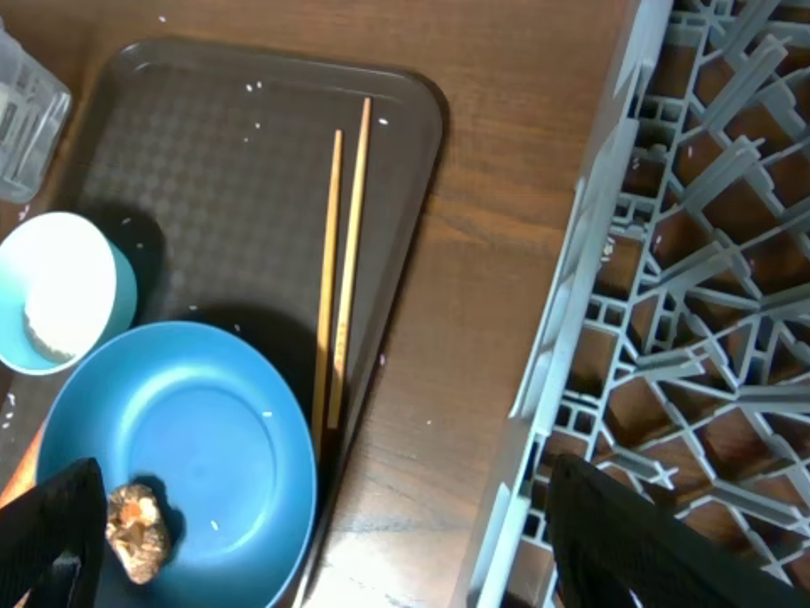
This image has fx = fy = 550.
What's the camera depth reading for the light-blue cup at pixel <56, 250> (centimetres)?
Answer: 43.2cm.
what's the forward distance to the black tray at pixel <203, 159> from the fingertips along the tool axis
Answer in centimetres.
Answer: 37.0cm.
